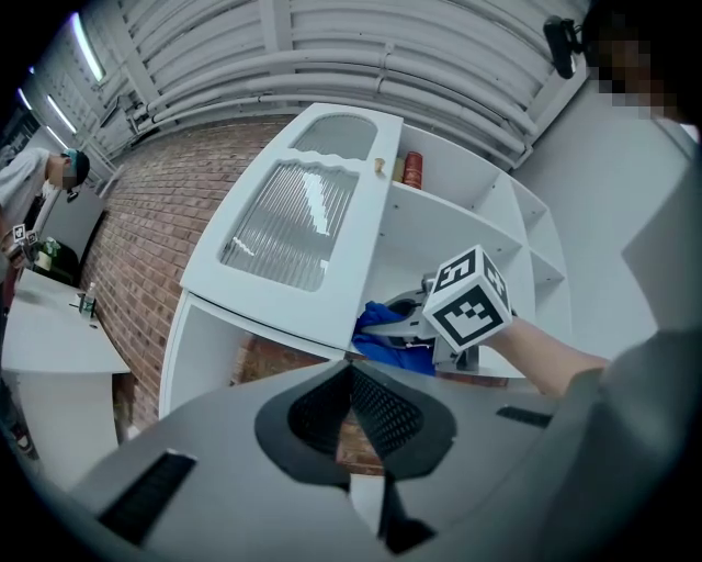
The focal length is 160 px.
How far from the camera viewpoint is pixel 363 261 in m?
0.238

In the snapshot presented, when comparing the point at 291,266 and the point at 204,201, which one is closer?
the point at 291,266

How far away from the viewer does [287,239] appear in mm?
252

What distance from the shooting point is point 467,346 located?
143 millimetres

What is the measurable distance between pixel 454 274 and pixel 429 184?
0.591 m

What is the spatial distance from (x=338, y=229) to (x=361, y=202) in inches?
2.59

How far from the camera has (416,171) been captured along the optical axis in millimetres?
427

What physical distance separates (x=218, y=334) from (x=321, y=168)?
0.412 meters

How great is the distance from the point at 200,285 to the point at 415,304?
1.101 feet

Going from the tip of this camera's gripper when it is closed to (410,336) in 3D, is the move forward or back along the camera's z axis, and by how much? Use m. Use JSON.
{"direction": "forward", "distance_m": 0.075}

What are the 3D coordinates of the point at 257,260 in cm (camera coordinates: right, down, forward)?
(-14.6, -3.0, 23.9)

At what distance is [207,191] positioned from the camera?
65.1cm

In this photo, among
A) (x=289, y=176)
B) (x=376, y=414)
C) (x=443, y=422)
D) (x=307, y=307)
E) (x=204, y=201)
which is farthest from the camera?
(x=204, y=201)

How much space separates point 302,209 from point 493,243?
18.43 inches

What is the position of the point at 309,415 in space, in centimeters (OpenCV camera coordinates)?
(-1.8, 6.0, 6.0)

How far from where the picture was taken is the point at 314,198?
0.276 meters

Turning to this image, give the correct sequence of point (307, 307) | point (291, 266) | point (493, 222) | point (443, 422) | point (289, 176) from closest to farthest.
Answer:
point (443, 422) < point (307, 307) < point (291, 266) < point (289, 176) < point (493, 222)

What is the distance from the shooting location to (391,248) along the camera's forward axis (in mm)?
537

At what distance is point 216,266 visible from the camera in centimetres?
22.4

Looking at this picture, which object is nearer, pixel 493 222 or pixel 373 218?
pixel 373 218

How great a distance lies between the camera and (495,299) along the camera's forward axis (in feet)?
0.384

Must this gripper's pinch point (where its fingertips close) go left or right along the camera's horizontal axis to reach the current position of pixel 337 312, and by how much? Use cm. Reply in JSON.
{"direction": "left", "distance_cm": 2.5}

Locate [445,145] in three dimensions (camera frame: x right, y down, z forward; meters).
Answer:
(0.314, -0.441, 0.411)

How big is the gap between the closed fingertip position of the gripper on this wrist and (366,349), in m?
0.122

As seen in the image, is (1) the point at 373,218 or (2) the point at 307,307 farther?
(1) the point at 373,218

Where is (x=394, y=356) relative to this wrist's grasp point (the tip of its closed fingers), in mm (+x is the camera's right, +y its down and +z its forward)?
(53, 52, 102)

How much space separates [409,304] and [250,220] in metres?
0.301
